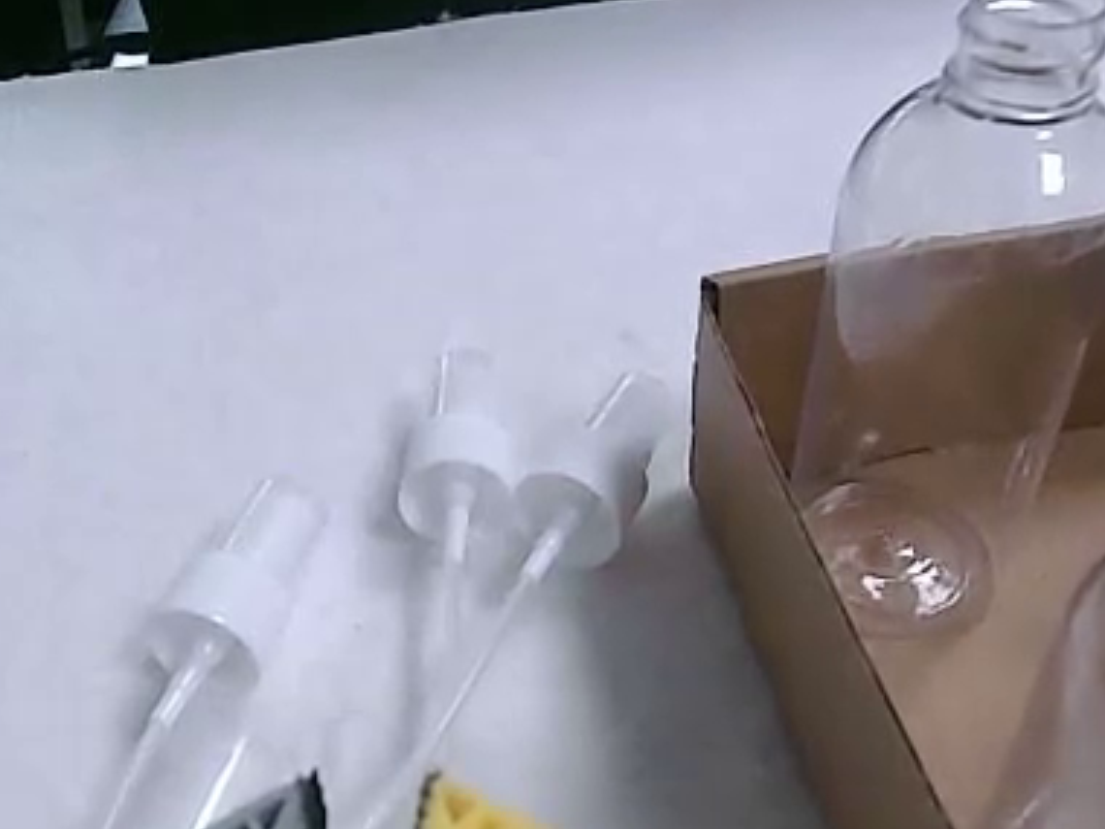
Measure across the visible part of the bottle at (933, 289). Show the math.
Real span ≈ 4.1 cm
Endpoints: (832, 256), (1086, 340)
Span in pixels = sqrt((1086 - 832)^2 + (340 - 256)^2) = 268 px
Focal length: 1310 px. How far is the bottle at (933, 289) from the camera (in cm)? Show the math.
Distance = focal length * real span / span in pixels = 1310 * 4.1 / 268 = 20.0 cm
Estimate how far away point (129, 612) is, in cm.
27.0
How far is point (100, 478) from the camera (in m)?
0.300
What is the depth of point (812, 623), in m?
0.208
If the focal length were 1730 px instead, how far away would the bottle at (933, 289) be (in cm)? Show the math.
Distance = focal length * real span / span in pixels = 1730 * 4.1 / 268 = 26.5 cm
